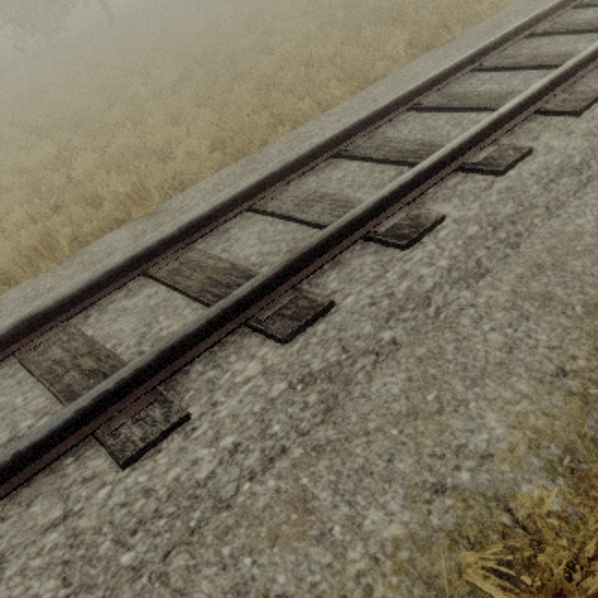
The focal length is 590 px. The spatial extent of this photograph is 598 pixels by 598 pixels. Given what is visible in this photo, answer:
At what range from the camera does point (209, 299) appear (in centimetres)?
444

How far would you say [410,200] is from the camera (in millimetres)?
4840

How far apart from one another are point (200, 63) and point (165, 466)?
13637mm

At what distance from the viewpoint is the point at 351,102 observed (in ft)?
27.5

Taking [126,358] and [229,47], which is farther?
[229,47]

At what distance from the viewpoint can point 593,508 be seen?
278cm

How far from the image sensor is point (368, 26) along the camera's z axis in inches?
509

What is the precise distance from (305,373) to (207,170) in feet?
17.3

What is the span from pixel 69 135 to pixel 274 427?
35.7 feet

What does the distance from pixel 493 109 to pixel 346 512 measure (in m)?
4.74

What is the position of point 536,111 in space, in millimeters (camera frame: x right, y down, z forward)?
(2250, -1762, 5687)

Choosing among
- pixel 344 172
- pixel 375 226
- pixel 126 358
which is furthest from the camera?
pixel 344 172

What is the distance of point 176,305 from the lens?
15.2 feet

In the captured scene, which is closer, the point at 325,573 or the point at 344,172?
the point at 325,573

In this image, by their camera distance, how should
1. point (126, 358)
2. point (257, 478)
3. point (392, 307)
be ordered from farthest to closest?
point (126, 358) > point (392, 307) > point (257, 478)

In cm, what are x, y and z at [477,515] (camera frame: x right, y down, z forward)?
(82, 100, 266)

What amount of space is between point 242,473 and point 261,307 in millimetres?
1309

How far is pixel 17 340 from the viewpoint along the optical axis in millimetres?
4670

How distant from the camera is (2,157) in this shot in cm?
1215

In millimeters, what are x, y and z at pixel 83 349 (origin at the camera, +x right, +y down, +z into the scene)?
(-1584, 384, 4352)

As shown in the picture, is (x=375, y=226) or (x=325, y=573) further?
(x=375, y=226)

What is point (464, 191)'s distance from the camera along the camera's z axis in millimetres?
4863

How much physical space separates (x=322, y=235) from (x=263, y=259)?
0.68 metres
